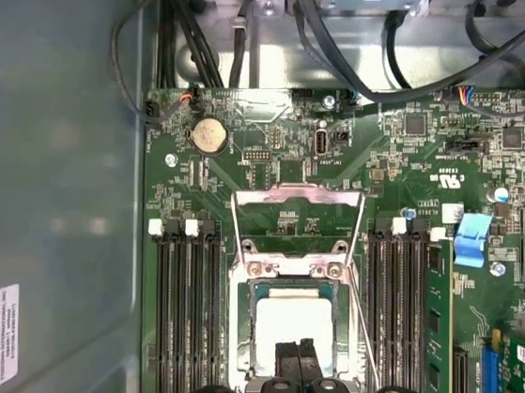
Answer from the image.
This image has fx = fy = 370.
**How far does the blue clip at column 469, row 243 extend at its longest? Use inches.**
1.2in

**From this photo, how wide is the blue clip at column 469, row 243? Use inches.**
0.6in

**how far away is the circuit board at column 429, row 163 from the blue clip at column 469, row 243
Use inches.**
2.0in

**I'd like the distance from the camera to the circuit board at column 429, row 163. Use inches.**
8.7in

